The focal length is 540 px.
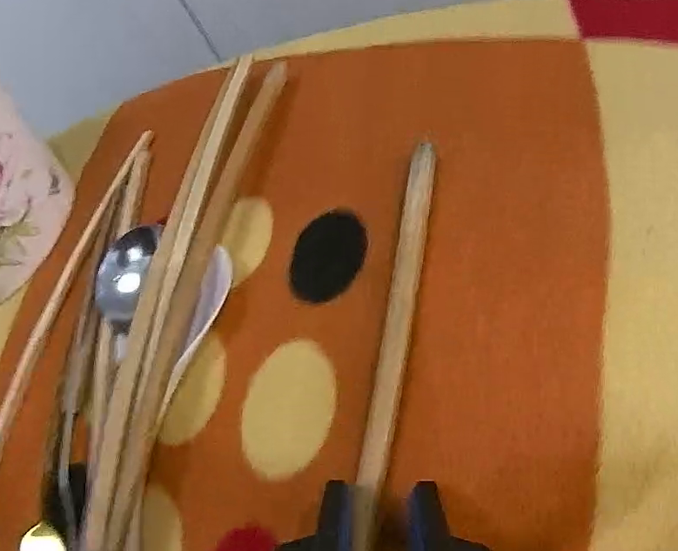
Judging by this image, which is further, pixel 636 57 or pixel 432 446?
pixel 636 57

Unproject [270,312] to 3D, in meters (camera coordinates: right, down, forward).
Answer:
(-0.022, 0.012, 0.171)

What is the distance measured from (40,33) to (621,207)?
0.728 meters

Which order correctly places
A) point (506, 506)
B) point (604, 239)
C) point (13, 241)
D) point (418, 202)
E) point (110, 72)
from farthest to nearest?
point (110, 72), point (13, 241), point (418, 202), point (604, 239), point (506, 506)

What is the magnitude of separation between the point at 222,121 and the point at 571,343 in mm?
158

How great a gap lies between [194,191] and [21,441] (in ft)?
0.409

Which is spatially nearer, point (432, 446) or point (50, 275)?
point (432, 446)

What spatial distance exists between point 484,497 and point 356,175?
0.120 meters

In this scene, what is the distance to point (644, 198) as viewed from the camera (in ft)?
0.476

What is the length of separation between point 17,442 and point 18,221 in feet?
0.348

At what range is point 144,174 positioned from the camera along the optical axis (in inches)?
9.58

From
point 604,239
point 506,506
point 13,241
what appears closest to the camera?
point 506,506

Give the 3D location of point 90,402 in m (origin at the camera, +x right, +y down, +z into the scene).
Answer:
(-0.094, 0.044, 0.182)

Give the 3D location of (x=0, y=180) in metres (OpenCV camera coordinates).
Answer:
(-0.158, -0.051, 0.214)

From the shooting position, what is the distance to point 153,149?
25.8 centimetres

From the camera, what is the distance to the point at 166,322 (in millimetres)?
166

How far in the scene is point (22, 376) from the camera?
0.203 metres

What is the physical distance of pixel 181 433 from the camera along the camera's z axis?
0.159 m

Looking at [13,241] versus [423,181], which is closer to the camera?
[423,181]

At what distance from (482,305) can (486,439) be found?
0.039m

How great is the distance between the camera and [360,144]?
201 mm

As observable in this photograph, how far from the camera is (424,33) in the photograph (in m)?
0.231

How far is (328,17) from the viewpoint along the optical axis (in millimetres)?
554
